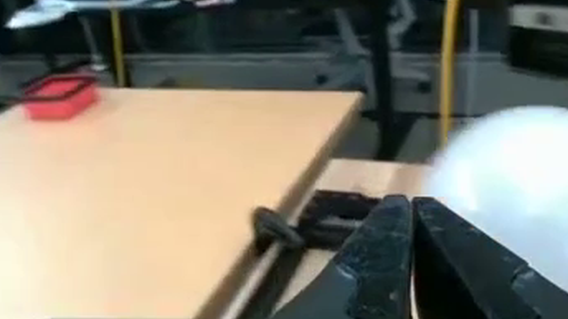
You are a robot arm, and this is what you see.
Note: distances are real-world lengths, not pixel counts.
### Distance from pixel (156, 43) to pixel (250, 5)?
about 205 centimeters

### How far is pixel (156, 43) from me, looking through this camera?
about 368 centimeters

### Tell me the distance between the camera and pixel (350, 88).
about 266 centimeters

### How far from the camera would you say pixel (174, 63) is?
about 352 centimeters

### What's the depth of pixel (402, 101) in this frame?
about 243 centimeters

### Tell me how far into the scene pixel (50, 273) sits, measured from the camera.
about 62 centimeters

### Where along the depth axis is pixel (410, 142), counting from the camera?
about 221 centimeters

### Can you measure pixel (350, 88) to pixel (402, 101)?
about 32 centimeters

